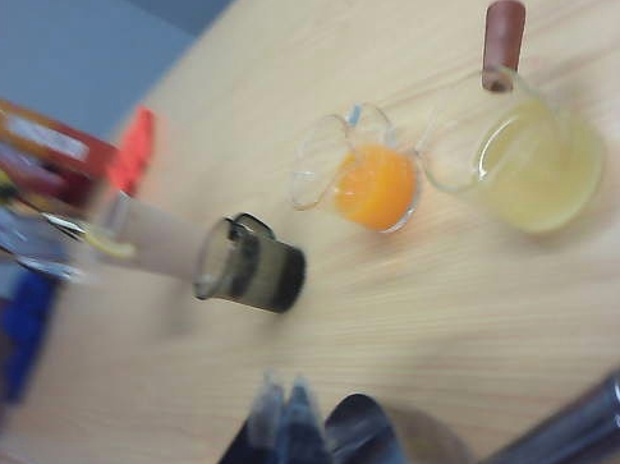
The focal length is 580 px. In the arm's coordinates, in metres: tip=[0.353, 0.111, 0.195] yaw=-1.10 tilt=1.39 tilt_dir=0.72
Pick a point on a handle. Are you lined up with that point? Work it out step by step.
Handle: pixel (506, 12)
Going straight down, the gripper lands: below the image
Error right in the image ~ -0.003 m
Error up in the image ~ 0.207 m
Image right, in the arm's axes = (cos(yaw), sin(yaw)) = (cos(-1.10), sin(-1.10)) = (0.454, -0.891)
Image up, in the arm's axes = (-sin(yaw), cos(yaw)) = (0.891, 0.454)
Move = error right * image right + error up * image up = -0.003 * (0.454, -0.891) + 0.207 * (0.891, 0.454) = (0.183, 0.097) m
Target = tip + move = (0.353, 0.111) + (0.183, 0.097) = (0.536, 0.208) m
Distance to move = sqrt(0.183**2 + 0.097**2) = 0.207 m
Lined up (within 0.02 m)? 0.207 >= 0.02, so no
